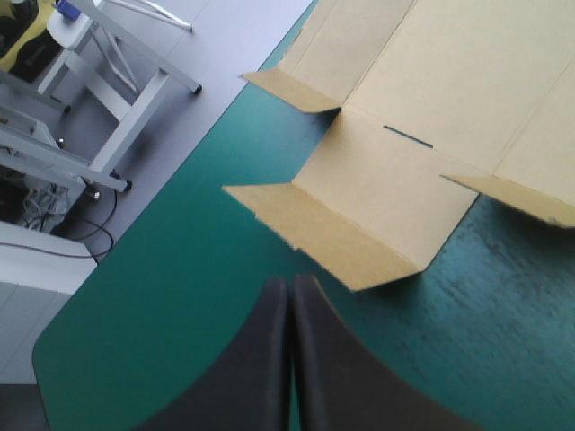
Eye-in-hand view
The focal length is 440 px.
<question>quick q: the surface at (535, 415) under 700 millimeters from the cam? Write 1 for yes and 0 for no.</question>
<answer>1</answer>
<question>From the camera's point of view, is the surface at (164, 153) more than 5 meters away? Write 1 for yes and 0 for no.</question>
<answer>0</answer>
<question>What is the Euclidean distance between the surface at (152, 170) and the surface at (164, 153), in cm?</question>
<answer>approx 10 centimeters</answer>
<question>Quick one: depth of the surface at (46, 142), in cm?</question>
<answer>Close to 236 centimeters.</answer>
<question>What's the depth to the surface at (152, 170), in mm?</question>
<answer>2032 millimeters.</answer>
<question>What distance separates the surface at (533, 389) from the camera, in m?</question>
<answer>Somewhere near 0.32 meters.</answer>
